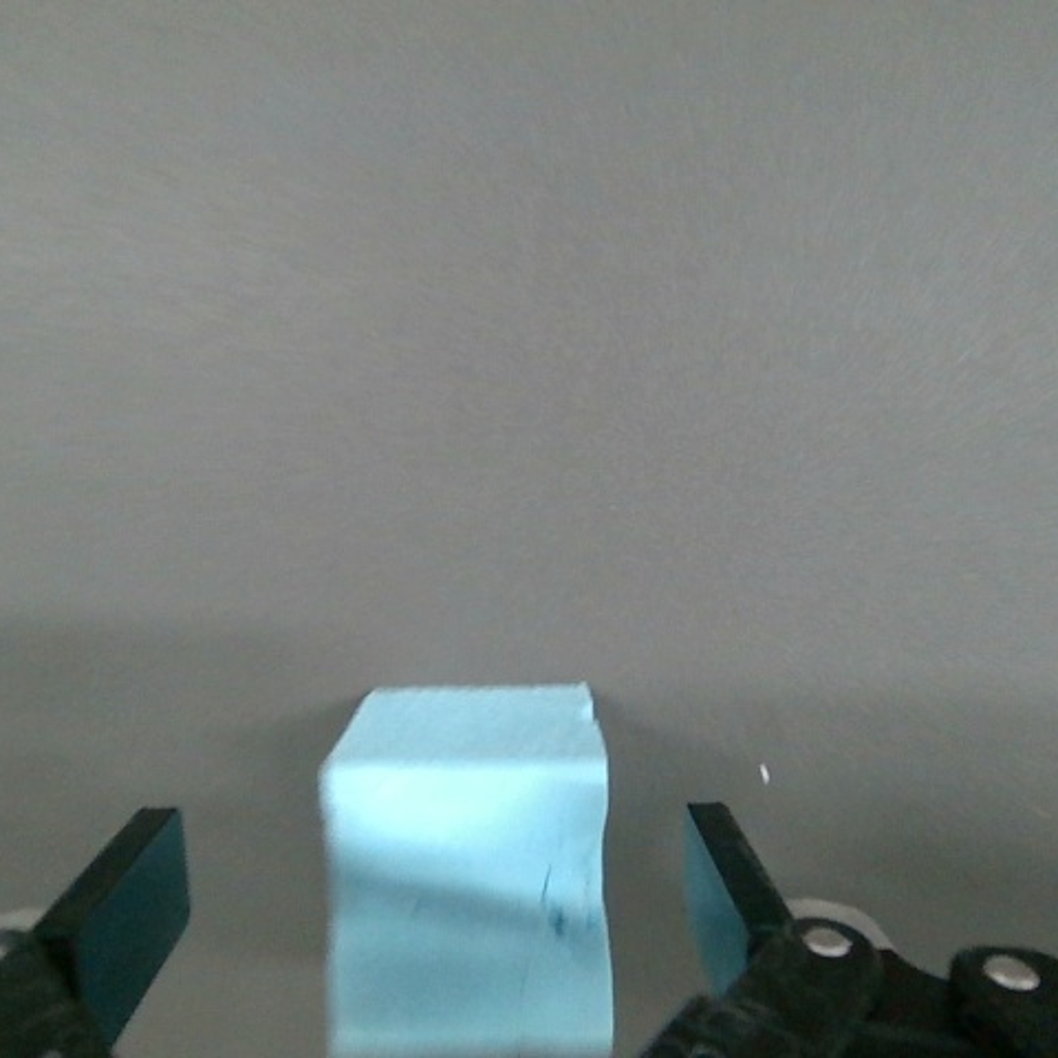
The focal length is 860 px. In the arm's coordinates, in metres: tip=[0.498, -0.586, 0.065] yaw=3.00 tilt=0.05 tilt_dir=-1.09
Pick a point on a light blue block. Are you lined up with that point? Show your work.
Light blue block: pixel (463, 794)
Going straight down, the gripper lands at: (444, 832)
Error right in the image ≈ 0.005 m
Error up in the image ≈ 0.008 m
Image right, in the arm's axes = (cos(yaw), sin(yaw)) = (cos(3.00), sin(3.00)) = (-0.990, 0.141)
Image up, in the arm's axes = (-sin(yaw), cos(yaw)) = (-0.141, -0.990)
Move = error right · image right + error up · image up = 0.005 · (-0.990, 0.141) + 0.008 · (-0.141, -0.990) = (-0.006, -0.007) m
New position = tip + move = (0.498, -0.586) + (-0.006, -0.007) = (0.492, -0.593) m
Length of the move = √((-0.006)² + (-0.007)²) = 0.009 m
Lined up (within 0.02 m)? 0.009 < 0.02, so yes
